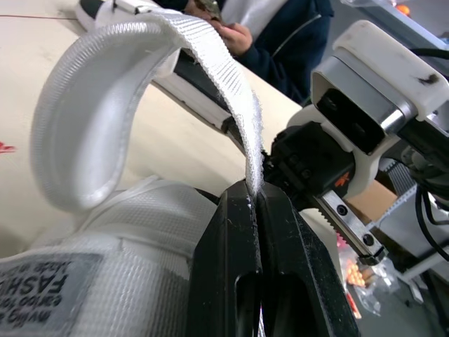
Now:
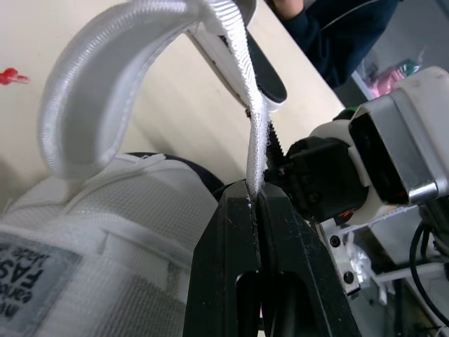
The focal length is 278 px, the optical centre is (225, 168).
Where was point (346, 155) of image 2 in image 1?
[321, 131]
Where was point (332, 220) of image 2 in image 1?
[332, 192]
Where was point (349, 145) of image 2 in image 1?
[321, 122]
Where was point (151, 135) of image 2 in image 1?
[145, 173]
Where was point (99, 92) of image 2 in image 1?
[87, 111]
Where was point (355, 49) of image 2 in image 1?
[307, 65]
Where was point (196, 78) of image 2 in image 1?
[170, 117]
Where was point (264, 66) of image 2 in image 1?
hidden
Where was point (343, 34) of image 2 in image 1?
[292, 55]
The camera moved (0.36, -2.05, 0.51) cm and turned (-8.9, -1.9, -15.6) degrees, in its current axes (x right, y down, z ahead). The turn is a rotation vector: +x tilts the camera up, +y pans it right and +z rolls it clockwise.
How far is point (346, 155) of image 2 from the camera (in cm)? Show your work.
In image 1: (321, 131)
Lens distortion: small
Without the rotation = (321, 131) rotated by (8.9, 1.9, 15.6) degrees = (347, 116)
Parallax in y = 116 − 155 = -39 px
Pixels from centre = 116 − 168 = -52 px
Depth = (focal length × move down − pixels from centre × move ahead) ÷ parallax = (278 × (-2.05) − (-52) × 0.51) ÷ (-39) = (-569.9 − (-26.52)) ÷ (-39) = -543.38 ÷ (-39) = 13.9 cm
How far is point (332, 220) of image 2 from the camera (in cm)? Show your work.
In image 1: (332, 192)
Lens distortion: small
Without the rotation = (332, 192) rotated by (8.9, 1.9, 15.6) degrees = (337, 179)
Parallax in y = 179 − 220 = -41 px
Pixels from centre = 179 − 168 = 11 px
Depth = (focal length × move down − pixels from centre × move ahead) ÷ parallax = (278 × (-2.05) − 11 × 0.51) ÷ (-41) = (-569.9 − 5.61) ÷ (-41) = -575.51 ÷ (-41) = 14.0 cm
